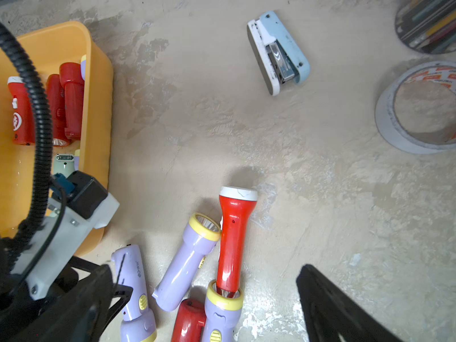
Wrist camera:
If the tape roll at pixel (433, 109) were pushed straight away from the pale blue stapler at pixel (278, 53), which way would it move from the camera's view, left or right? -> right
A graduated filter darkens the photo progressively toward its bottom edge. Which of the pale blue stapler at pixel (278, 53) or the tape roll at pixel (433, 109) gets darkened more? -> the tape roll
If the tape roll at pixel (433, 109) swapped spots with whatever lies at the centre of the frame, would the centre item head right or left? -> right
